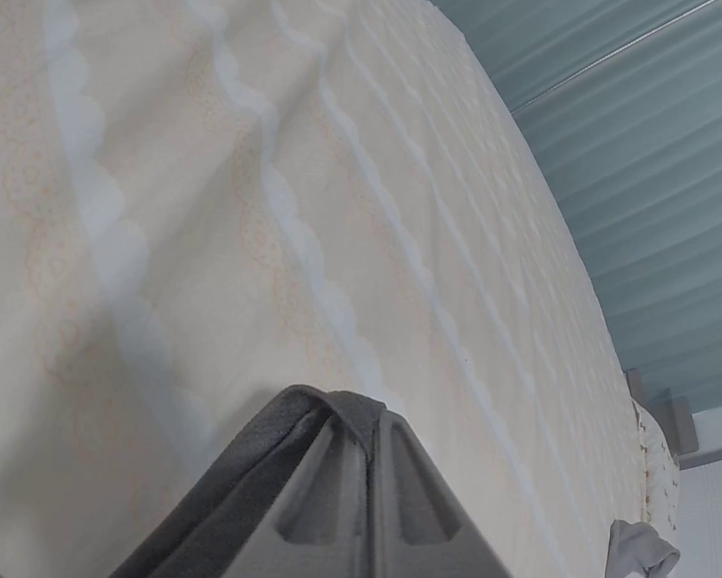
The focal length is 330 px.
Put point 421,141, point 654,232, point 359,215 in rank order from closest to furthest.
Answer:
1. point 359,215
2. point 421,141
3. point 654,232

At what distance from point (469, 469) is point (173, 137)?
22.2 centimetres

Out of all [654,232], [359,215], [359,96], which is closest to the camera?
[359,215]

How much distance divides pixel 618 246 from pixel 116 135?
1.55 meters

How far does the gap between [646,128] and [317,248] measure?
4.701 ft

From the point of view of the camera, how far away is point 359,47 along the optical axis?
0.24 m

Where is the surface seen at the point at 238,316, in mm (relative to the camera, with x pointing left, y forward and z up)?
(42, 110, -10)

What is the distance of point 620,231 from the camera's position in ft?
3.61

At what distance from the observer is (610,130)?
970 millimetres

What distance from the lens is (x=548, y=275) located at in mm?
471

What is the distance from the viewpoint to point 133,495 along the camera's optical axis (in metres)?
0.07

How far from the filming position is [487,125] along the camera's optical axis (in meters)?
0.52

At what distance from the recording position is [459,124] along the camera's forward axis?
15.03 inches

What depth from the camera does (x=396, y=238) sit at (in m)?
0.19

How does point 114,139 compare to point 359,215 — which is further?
point 359,215

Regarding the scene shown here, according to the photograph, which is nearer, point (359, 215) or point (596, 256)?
point (359, 215)

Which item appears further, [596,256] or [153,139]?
[596,256]

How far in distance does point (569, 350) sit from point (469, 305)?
12.51 inches

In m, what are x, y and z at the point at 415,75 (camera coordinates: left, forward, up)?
(-0.063, 0.325, 0.242)

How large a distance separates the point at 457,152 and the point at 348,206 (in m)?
0.22

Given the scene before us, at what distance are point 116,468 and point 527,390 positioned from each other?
296 millimetres

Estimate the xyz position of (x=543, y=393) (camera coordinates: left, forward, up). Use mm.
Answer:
(-182, 303, -110)

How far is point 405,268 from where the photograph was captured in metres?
0.19
